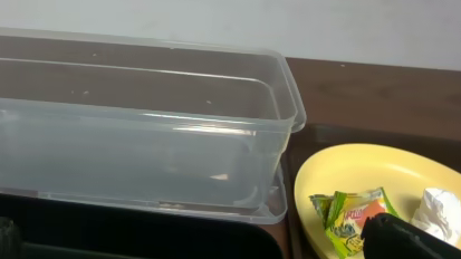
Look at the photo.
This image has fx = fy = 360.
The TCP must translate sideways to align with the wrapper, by 12.0 cm to the right.
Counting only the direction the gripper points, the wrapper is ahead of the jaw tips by 13.4 cm.
